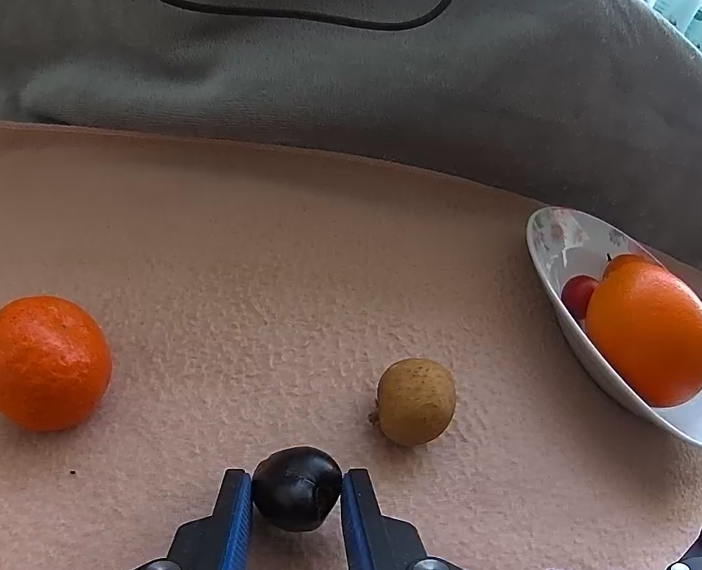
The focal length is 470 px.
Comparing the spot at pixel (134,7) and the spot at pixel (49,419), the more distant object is the spot at pixel (134,7).
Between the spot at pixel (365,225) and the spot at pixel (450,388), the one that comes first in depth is the spot at pixel (450,388).
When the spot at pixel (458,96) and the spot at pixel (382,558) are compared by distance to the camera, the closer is the spot at pixel (382,558).
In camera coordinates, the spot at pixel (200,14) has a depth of 194 millimeters.
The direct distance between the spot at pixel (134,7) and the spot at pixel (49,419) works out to 197 millimeters.
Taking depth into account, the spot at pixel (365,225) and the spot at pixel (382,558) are 180 millimeters apart.
